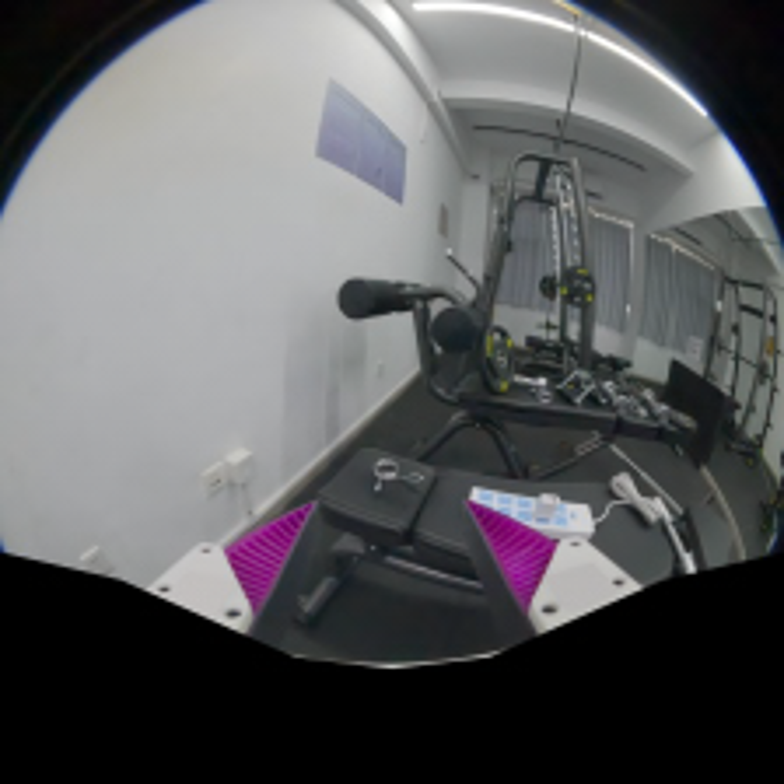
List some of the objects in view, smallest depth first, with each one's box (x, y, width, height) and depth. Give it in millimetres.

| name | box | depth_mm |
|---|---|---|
| white power strip | [469, 486, 126, 53] | 547 |
| black weight bench | [298, 448, 185, 175] | 592 |
| blue wall poster | [315, 80, 91, 123] | 1036 |
| black gym machine | [340, 154, 353, 326] | 2110 |
| grey curtain | [497, 203, 133, 129] | 3966 |

